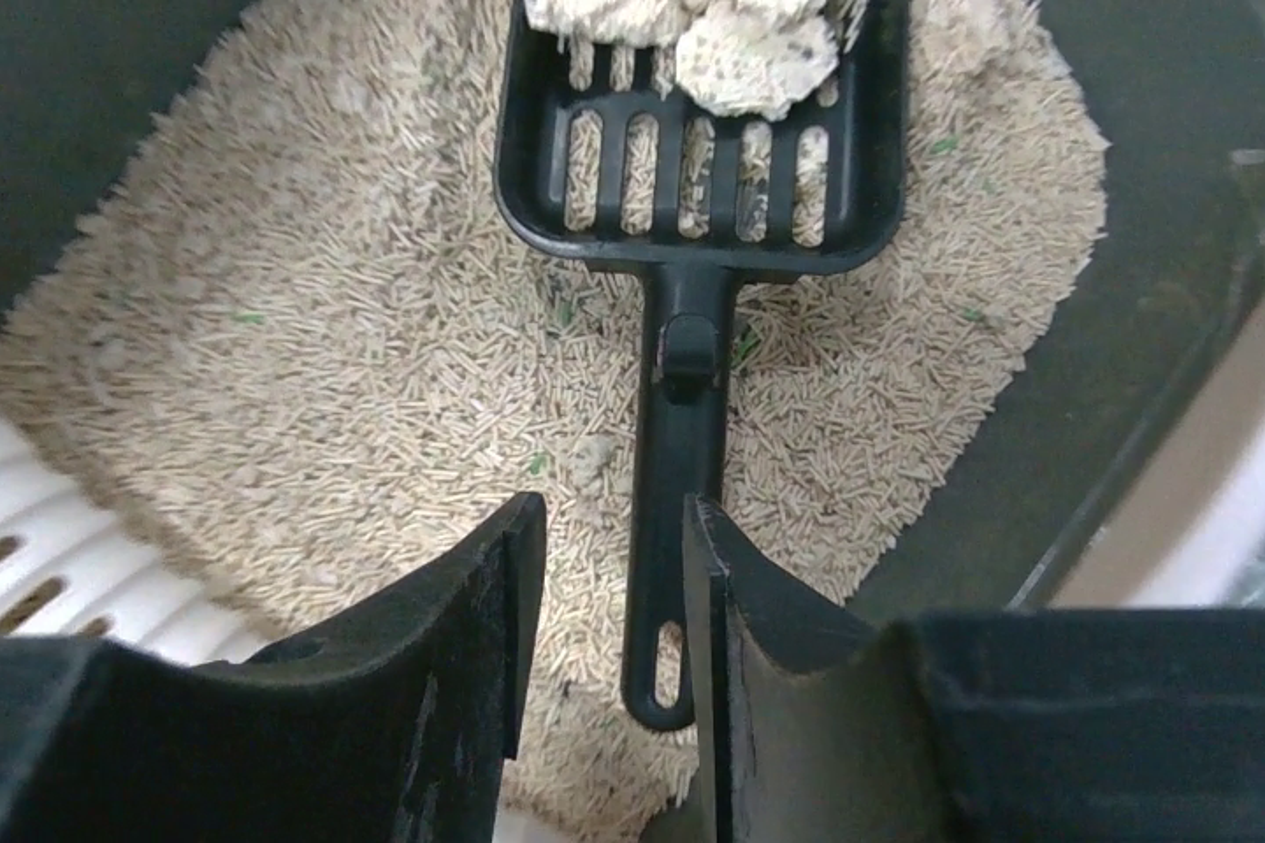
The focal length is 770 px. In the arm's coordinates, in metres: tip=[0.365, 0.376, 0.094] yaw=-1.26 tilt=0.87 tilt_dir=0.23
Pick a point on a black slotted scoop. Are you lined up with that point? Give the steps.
Black slotted scoop: at (693, 271)
Where the gripper would land if lowered vertically: (600, 482)
Offset right in the image ≈ 0.021 m
Offset up in the image ≈ 0.053 m
Image right, in the arm's axes = (cos(yaw), sin(yaw)) = (cos(-1.26), sin(-1.26)) = (0.306, -0.952)
Image up, in the arm's axes = (-sin(yaw), cos(yaw)) = (0.952, 0.306)
Move = offset right × image right + offset up × image up = 0.021 × (0.306, -0.952) + 0.053 × (0.952, 0.306) = (0.057, -0.004) m
Target = tip + move = (0.365, 0.376) + (0.057, -0.004) = (0.422, 0.372) m
Length of the move = √(0.057² + (-0.004)²) = 0.057 m
Lined up (within 0.02 m)? 0.057 ≥ 0.02, so no
